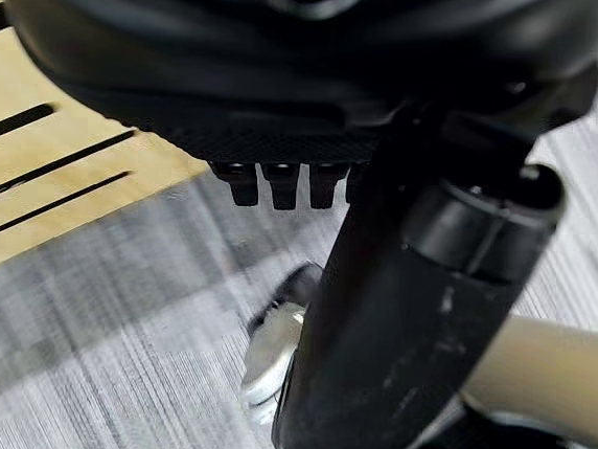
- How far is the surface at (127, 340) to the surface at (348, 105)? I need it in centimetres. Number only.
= 64.2
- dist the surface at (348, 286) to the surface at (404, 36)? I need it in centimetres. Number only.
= 4.9
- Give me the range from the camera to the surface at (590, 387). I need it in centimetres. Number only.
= 11.5
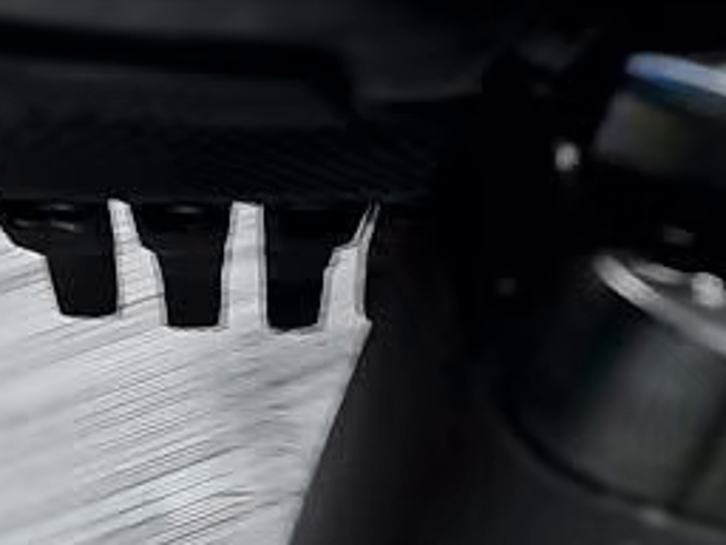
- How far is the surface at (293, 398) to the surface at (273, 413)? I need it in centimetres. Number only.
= 1.9
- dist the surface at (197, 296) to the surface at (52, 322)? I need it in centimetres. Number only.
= 51.7
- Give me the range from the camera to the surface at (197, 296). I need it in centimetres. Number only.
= 15.6
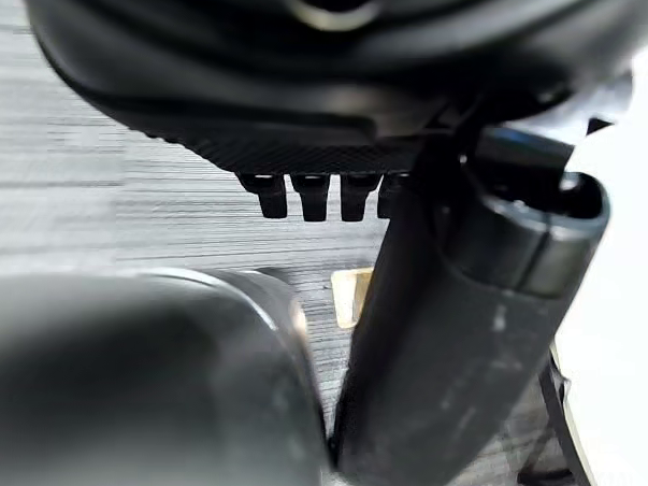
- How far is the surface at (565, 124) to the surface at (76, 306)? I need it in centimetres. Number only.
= 12.5
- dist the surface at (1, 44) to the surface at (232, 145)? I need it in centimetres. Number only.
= 83.3
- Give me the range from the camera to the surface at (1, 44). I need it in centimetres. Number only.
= 60.3
